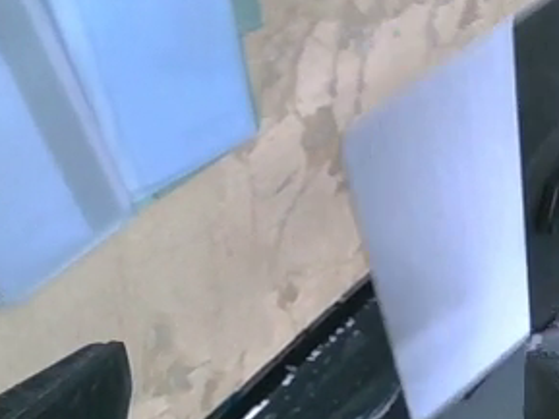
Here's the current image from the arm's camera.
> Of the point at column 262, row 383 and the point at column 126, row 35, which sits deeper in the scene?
The point at column 262, row 383
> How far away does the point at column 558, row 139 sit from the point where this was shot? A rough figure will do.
6 inches
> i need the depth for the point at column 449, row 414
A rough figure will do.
20 inches
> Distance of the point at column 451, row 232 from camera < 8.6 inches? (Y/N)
Y
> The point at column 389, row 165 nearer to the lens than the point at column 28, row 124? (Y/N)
Y
